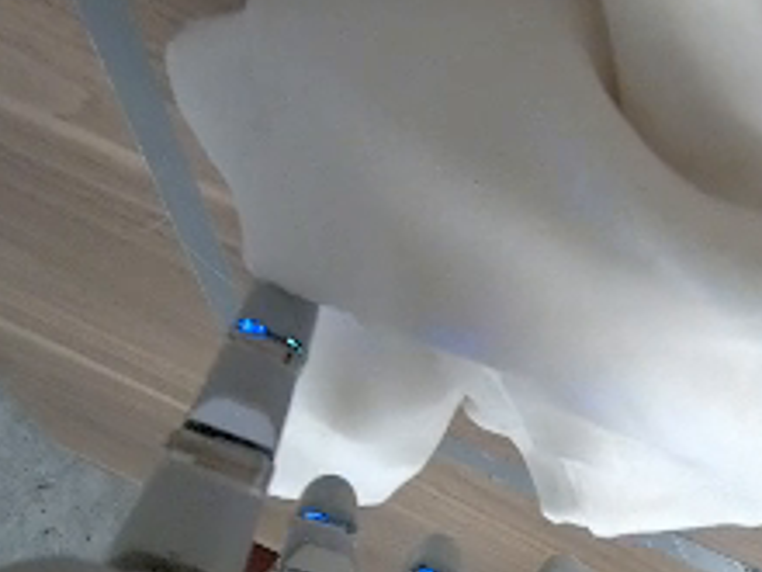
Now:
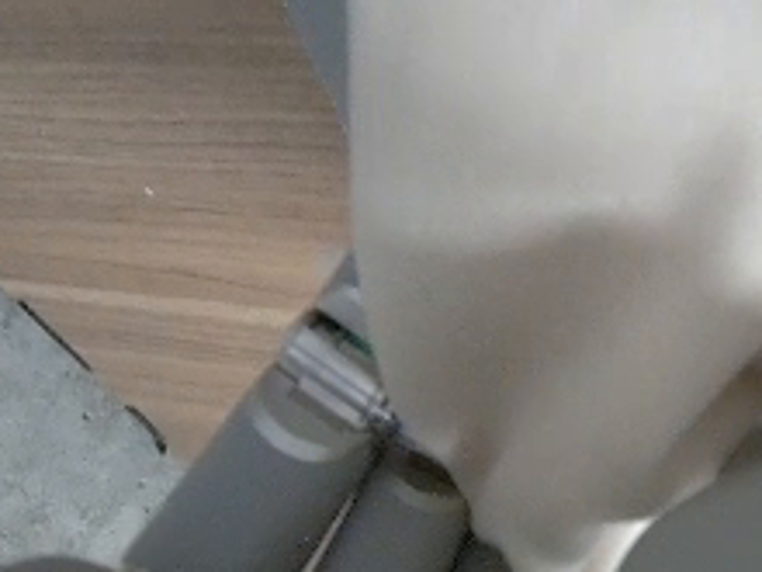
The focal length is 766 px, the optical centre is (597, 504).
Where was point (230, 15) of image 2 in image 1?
out of view
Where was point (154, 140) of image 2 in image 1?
out of view
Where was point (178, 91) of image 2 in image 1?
out of view
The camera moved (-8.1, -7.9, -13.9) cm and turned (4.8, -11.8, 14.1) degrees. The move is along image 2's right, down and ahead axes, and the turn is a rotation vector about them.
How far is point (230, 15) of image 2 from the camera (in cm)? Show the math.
In image 1: out of view, so can't triangulate
Depth by eye ≈ 19.1 cm
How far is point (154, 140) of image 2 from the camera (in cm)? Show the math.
In image 1: out of view, so can't triangulate
Depth by eye ≈ 23.5 cm
